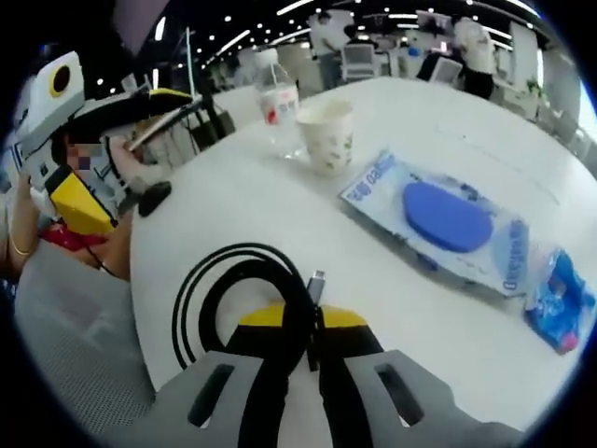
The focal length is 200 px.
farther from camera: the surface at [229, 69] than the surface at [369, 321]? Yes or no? yes
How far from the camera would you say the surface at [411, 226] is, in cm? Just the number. 16.6
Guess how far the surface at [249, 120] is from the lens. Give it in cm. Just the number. 172.0
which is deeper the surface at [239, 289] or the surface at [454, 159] surface at [454, 159]
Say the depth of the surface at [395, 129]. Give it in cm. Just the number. 31.3
